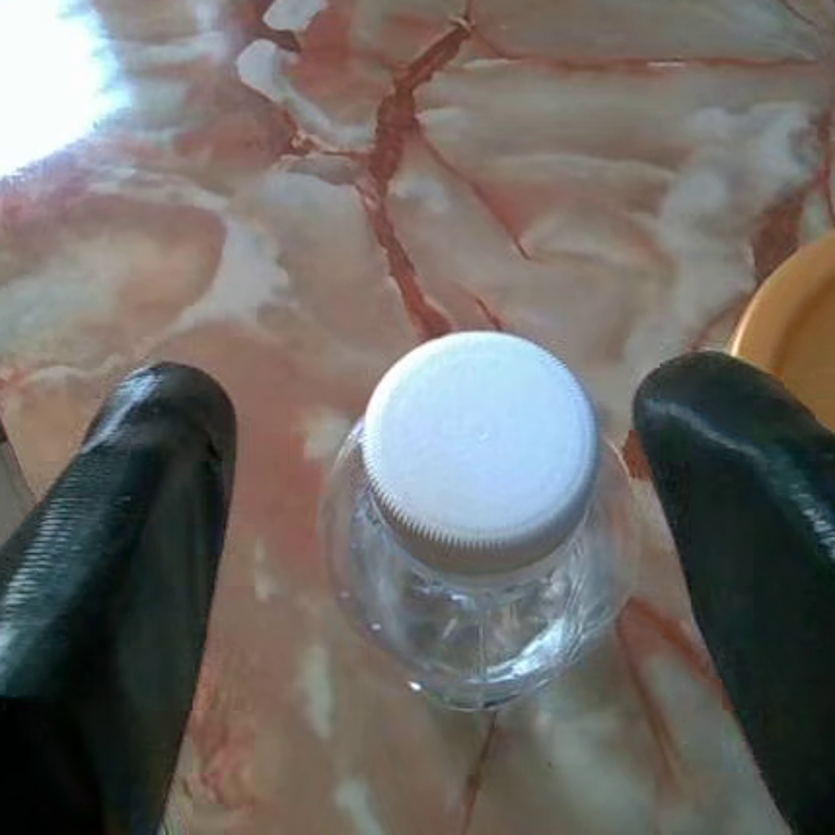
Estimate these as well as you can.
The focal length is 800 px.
Q1. Do you know how wide the white cap is?
A1. 2.5 cm

Q2. Let me know the depth of the bottle.
A2. 8.4 cm

Q3. Guess how far the white cap is from the lens.
A3. 8.7 cm

Q4. How far do you reckon the bottle located at (477, 505) is from the white cap located at (481, 446)?
A4. 0.7 cm

